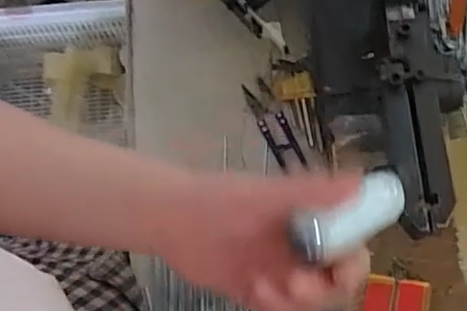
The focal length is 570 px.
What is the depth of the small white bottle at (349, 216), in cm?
30.1
